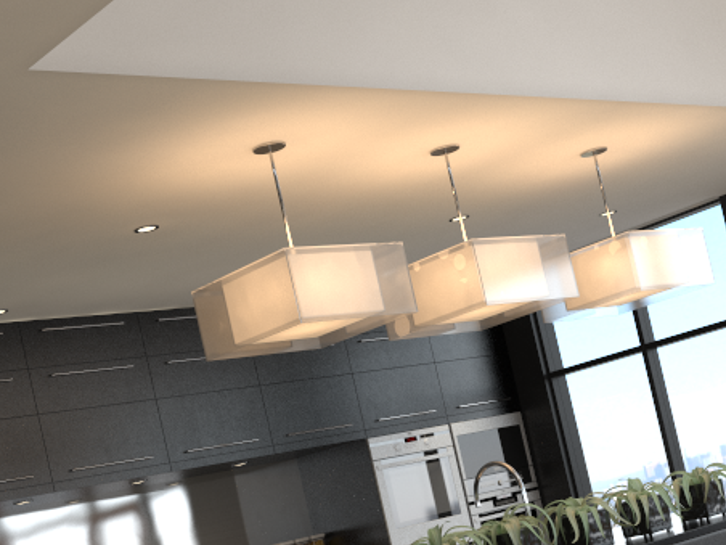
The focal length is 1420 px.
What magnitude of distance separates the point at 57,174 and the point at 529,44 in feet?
5.85

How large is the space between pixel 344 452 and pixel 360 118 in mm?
3935

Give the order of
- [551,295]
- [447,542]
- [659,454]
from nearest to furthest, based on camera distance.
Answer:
[447,542] → [551,295] → [659,454]

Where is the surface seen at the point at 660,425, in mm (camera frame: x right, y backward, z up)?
(1835, -8697, -938)

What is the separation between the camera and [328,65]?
15.2ft

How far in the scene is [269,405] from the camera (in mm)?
8049

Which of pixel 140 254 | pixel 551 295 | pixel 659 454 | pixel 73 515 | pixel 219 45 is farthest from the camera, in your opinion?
pixel 659 454

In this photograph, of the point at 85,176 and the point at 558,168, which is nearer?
the point at 85,176

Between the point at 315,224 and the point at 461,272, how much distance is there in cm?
137

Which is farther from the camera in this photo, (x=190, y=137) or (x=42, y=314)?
(x=42, y=314)

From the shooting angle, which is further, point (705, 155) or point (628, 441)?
point (628, 441)

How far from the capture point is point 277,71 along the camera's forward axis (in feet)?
14.7

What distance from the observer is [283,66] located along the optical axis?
449cm

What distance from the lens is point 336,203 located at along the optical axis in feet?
20.5

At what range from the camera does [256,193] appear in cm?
575

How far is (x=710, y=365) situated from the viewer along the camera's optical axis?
8.49 m

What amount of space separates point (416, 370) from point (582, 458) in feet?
4.24

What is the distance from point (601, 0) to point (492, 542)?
2.18m

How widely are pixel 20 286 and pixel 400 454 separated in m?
3.00

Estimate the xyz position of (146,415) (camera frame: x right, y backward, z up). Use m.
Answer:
(-1.15, -7.49, -0.76)

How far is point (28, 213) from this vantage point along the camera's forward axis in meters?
5.25

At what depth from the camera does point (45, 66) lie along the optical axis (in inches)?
154

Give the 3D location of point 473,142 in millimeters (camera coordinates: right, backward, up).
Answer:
(436, -5742, 507)
